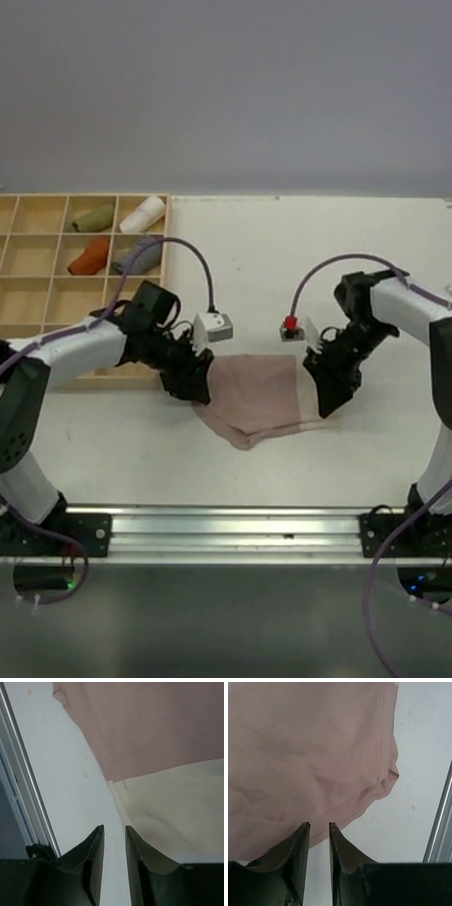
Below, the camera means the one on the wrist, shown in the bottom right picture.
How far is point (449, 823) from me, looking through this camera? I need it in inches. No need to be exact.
11
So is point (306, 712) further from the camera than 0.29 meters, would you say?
No
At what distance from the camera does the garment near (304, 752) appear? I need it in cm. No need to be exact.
17
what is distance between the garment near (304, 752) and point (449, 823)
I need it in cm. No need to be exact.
23
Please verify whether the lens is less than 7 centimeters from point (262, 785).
No
